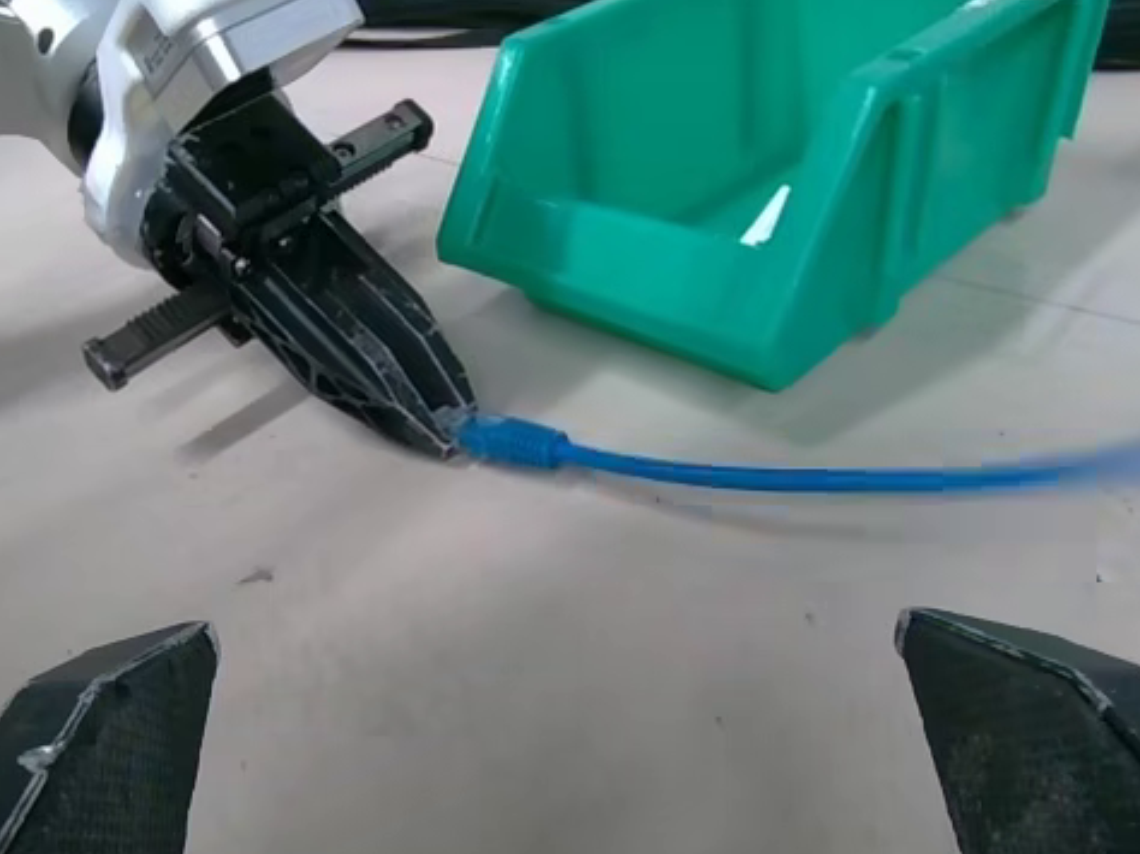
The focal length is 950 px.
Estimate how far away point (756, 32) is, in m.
0.275
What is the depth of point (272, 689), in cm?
18.5
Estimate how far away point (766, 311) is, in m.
0.209
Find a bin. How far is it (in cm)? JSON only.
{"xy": [725, 159], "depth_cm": 29.1}
